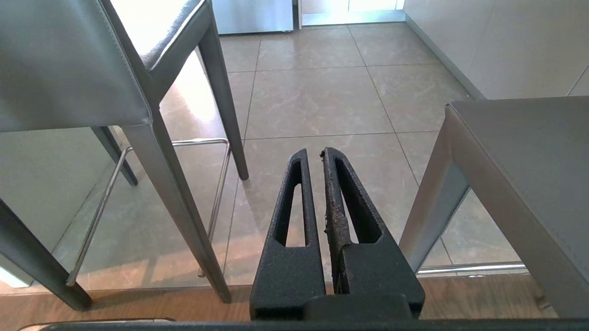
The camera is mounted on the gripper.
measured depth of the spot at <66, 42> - 27.3 centimetres
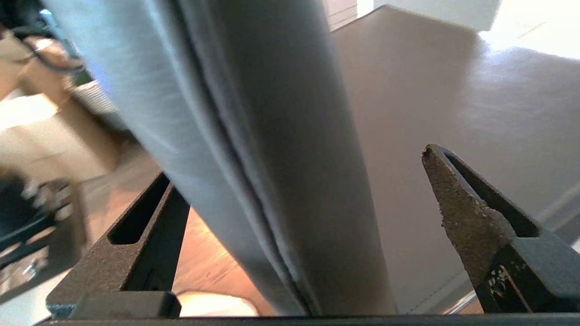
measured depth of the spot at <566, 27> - 134.9 centimetres
